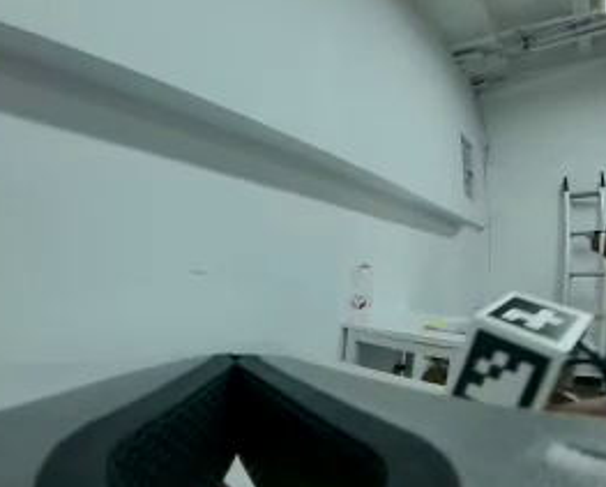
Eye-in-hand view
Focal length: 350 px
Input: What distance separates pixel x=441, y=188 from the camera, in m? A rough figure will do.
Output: 2.33
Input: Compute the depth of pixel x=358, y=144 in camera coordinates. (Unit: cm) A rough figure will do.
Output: 150
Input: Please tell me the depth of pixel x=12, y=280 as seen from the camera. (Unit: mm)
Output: 635
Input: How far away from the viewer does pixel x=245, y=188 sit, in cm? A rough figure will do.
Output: 118
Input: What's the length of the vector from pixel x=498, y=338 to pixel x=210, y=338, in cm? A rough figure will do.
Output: 100
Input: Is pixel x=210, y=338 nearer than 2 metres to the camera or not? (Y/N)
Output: Y
